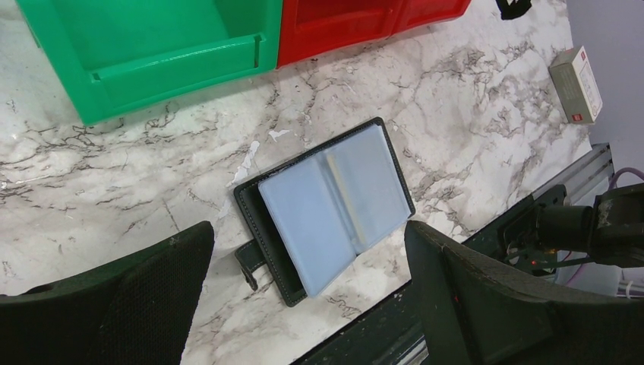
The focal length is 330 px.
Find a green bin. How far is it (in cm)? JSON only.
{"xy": [117, 75], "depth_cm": 16.4}
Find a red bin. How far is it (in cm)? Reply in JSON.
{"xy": [329, 24], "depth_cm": 23.5}
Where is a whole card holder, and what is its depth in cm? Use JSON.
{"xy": [262, 251], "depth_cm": 24.2}
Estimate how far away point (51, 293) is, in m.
0.070
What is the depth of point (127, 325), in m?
0.083
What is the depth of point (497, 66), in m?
0.441
